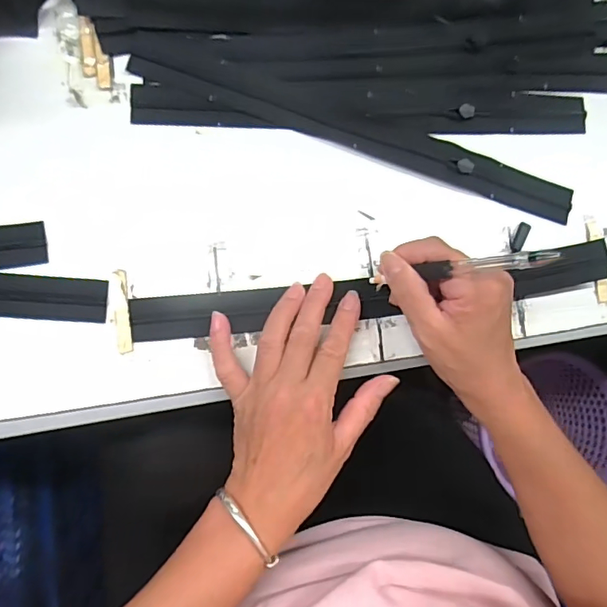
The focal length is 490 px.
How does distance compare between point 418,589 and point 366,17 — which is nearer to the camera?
point 418,589

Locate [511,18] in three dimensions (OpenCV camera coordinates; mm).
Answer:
(159, -218, 374)

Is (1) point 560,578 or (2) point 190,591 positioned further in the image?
(1) point 560,578

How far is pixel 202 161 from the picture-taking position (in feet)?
1.185

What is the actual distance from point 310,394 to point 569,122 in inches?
12.07

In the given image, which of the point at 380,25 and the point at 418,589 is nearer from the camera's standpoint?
the point at 418,589

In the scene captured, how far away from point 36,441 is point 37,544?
152 millimetres

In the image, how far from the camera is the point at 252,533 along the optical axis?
305 mm

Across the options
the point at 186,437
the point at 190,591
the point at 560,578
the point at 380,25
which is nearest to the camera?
the point at 190,591

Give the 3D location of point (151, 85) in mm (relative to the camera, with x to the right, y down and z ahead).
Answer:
(-113, -162, 363)

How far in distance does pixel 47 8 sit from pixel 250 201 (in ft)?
0.661

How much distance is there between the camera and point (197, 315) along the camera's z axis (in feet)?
1.149

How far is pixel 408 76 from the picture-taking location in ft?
1.237

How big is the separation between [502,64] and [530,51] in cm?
2.4

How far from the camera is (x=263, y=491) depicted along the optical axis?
31.3cm

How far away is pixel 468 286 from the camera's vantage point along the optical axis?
0.991 feet

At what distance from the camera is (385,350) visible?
0.366m

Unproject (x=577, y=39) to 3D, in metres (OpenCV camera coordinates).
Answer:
(0.218, -0.211, 0.390)

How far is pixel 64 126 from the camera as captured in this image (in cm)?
35.2

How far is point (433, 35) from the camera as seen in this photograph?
0.378 meters

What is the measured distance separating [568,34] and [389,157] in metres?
0.178

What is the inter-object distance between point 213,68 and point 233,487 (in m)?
0.299

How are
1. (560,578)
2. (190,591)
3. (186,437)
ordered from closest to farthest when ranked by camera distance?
(190,591) → (560,578) → (186,437)
